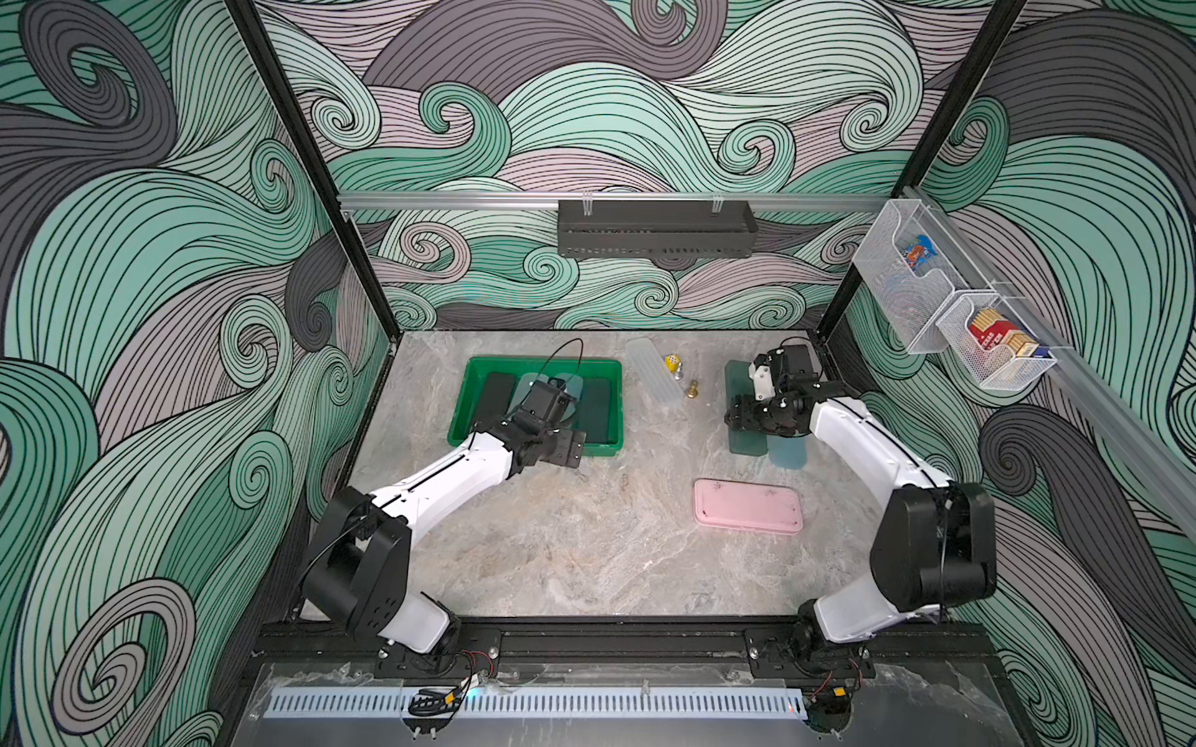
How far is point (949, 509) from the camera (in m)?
0.483
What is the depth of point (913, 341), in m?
0.804
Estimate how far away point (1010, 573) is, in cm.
73.2
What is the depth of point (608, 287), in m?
1.179
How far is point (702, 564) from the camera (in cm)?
84.9
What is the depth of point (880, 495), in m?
0.508
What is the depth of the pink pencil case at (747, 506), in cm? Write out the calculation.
True size: about 21.2 cm
Edge pixels: (692, 501), (802, 512)
Size in pixels = sqrt((802 - 692)^2 + (512 - 501)^2) = 111 px
Focal length: about 450 px
Depth = focal length * true size / size in pixels = 450 * 21.2 / 111 = 85.9 cm
